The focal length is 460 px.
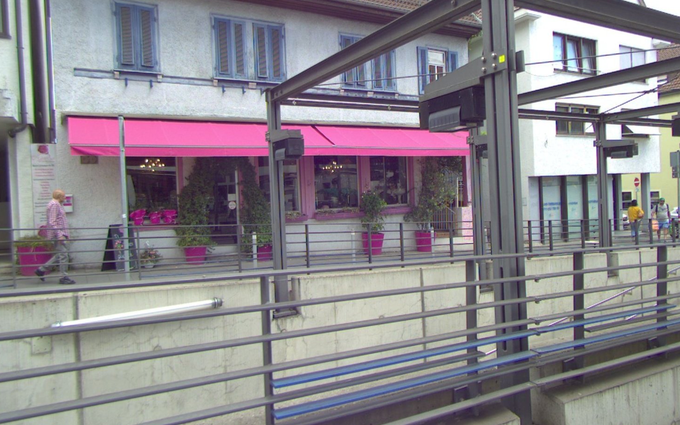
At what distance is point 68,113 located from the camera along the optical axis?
382 inches

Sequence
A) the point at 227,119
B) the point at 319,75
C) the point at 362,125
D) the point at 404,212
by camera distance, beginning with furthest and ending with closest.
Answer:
1. the point at 404,212
2. the point at 362,125
3. the point at 227,119
4. the point at 319,75

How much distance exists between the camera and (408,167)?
1480 centimetres

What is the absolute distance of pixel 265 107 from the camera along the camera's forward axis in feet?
15.6

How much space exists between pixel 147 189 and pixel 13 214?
7476 mm

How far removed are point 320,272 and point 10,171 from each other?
22.5 feet

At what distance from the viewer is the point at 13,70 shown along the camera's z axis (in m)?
9.30

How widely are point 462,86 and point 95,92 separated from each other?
10.1m

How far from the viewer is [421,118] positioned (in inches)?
106

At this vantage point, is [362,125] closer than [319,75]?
No

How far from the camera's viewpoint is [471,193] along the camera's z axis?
2001 centimetres

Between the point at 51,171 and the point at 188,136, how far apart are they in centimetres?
303

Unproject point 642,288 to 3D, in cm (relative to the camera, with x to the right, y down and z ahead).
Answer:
(544, 130, 850)

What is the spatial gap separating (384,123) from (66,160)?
8.69 metres

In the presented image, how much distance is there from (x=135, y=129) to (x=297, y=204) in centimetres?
471

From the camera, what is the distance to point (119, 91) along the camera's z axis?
10359mm

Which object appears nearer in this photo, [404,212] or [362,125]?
[362,125]

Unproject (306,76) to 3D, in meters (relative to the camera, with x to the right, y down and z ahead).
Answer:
(-0.29, -1.15, 3.96)

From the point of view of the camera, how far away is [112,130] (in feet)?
31.1

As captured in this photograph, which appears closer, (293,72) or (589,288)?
(293,72)

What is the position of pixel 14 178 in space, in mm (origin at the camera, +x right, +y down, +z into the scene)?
(-6844, -682, 9430)

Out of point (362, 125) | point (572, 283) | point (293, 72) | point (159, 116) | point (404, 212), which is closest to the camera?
point (293, 72)

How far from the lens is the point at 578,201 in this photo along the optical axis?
19570 millimetres
